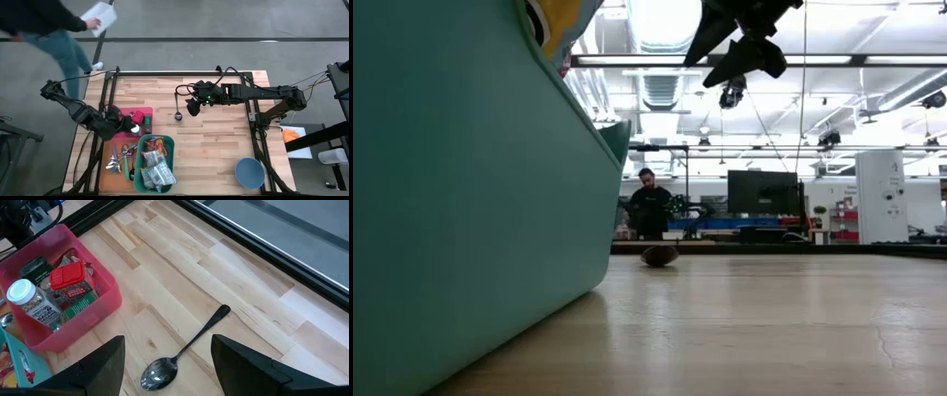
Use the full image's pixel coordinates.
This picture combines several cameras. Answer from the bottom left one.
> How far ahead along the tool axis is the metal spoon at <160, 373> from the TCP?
175 millimetres.
